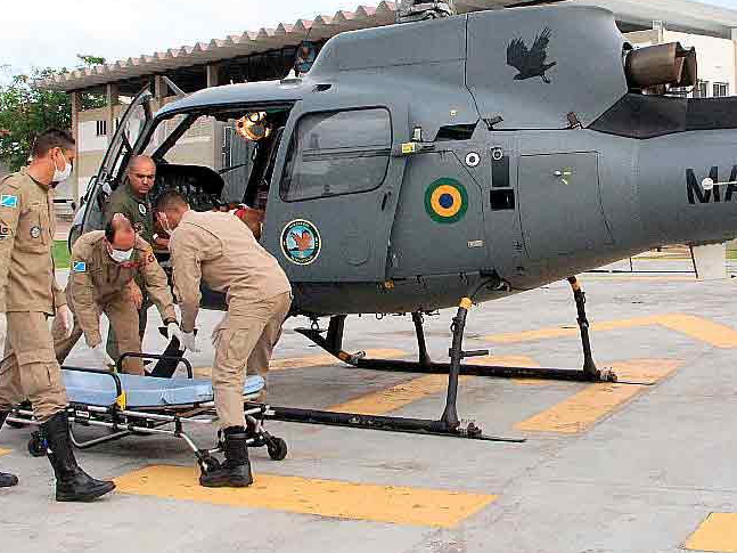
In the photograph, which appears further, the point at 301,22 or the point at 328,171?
the point at 301,22

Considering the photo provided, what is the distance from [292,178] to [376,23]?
2361 centimetres

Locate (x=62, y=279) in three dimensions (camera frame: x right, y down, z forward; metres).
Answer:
(-6.38, 0.07, 22.75)

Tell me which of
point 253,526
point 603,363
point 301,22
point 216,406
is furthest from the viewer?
point 301,22

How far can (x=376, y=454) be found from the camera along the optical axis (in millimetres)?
6616

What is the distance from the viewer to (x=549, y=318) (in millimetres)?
13456

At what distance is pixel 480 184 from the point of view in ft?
23.5

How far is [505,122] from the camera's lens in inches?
282

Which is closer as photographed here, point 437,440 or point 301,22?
point 437,440

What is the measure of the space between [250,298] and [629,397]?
334 centimetres

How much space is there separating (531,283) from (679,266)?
16388mm

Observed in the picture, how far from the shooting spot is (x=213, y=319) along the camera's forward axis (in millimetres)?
14719

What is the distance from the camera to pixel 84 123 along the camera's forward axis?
171 ft

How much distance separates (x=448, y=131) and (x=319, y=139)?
97 centimetres

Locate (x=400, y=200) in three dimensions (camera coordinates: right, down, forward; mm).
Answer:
(223, -529, 7332)

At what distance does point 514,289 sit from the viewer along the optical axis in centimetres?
752

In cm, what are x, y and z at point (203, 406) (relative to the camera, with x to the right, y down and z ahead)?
(-101, 80, 666)

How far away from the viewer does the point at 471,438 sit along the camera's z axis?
6.88 meters

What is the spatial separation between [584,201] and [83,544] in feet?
12.5

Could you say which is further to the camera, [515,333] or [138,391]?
[515,333]

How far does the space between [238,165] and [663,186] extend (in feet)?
13.2

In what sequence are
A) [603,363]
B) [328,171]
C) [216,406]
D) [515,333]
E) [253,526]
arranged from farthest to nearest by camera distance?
[515,333], [603,363], [328,171], [216,406], [253,526]

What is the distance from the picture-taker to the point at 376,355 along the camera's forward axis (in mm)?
10835
